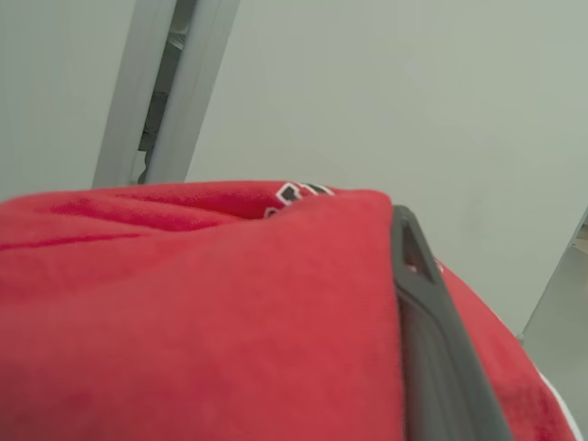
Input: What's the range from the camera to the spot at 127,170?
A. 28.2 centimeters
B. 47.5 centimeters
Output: B.
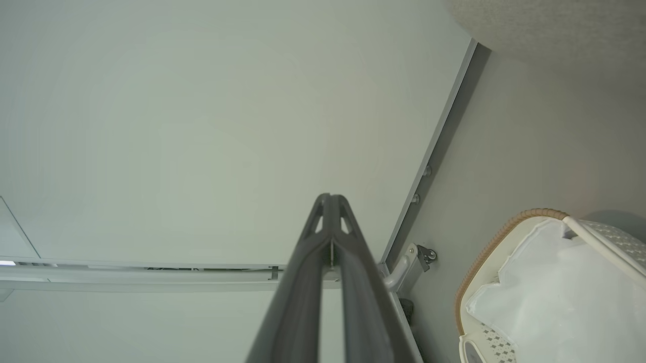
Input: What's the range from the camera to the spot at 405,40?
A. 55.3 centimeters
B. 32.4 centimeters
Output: A.
